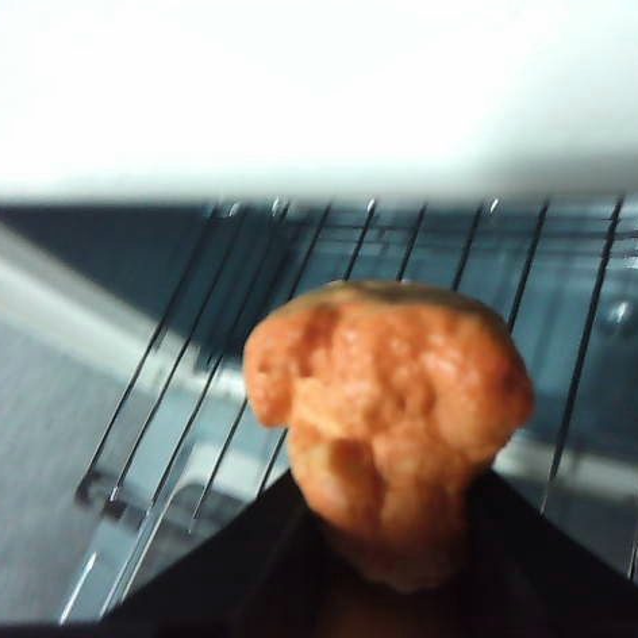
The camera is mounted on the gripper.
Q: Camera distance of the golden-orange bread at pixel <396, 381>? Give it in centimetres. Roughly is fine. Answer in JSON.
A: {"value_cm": 9}
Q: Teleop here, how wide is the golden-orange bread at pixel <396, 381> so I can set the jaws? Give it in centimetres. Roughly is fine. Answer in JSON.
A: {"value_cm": 4}
